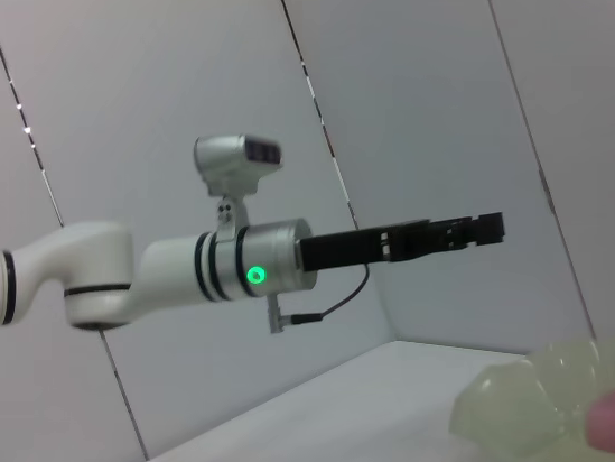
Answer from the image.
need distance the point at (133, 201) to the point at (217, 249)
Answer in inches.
16.7 inches
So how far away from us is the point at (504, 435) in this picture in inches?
22.7 inches
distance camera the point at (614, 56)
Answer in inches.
22.6 inches
